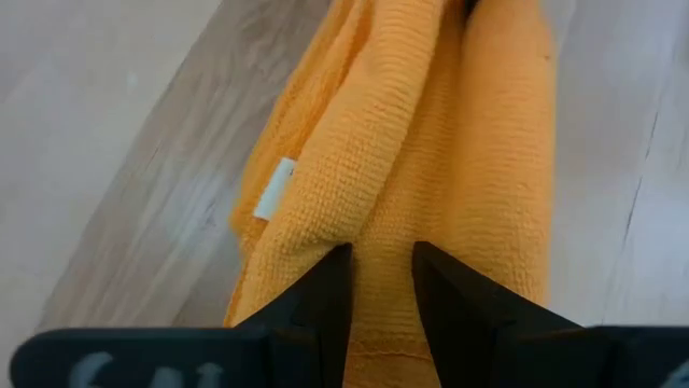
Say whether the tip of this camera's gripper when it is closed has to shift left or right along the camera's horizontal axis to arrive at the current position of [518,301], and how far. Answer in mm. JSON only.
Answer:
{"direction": "right", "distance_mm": 23}

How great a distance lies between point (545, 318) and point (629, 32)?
15.6cm

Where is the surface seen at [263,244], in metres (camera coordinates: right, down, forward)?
(-0.023, 0.012, 0.093)

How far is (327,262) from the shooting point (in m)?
0.09

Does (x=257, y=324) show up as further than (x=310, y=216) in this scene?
No

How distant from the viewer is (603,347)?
0.04 metres

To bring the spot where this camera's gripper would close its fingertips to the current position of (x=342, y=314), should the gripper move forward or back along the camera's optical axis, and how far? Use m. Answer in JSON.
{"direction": "back", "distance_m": 0.029}

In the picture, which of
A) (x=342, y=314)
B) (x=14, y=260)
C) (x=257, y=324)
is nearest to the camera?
(x=257, y=324)

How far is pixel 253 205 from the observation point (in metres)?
0.10

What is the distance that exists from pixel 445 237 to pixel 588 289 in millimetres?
65

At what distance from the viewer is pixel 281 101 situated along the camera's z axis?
115mm

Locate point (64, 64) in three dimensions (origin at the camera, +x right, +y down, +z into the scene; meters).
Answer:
(-0.099, -0.047, 0.120)

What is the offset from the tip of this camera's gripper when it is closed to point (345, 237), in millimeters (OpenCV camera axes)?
(-11, -8, -13)

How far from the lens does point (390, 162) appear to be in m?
0.10

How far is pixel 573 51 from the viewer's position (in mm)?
145

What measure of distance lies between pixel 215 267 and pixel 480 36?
0.380 feet

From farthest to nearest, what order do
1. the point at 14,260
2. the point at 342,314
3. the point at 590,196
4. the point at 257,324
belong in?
the point at 590,196
the point at 14,260
the point at 342,314
the point at 257,324

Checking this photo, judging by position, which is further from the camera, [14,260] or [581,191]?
[581,191]

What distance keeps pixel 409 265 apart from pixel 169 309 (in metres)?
0.07

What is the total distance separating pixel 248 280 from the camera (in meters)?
0.09

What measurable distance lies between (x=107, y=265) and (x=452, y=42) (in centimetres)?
13.5

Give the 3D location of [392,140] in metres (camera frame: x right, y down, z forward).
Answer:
(0.013, -0.016, 0.098)

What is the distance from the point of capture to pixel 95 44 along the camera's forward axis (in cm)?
12.3

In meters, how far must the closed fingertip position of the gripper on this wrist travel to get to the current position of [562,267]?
0.07

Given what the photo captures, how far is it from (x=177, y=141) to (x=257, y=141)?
0.03 m

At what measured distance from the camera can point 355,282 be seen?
99 mm

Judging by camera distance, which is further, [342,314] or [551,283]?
[551,283]
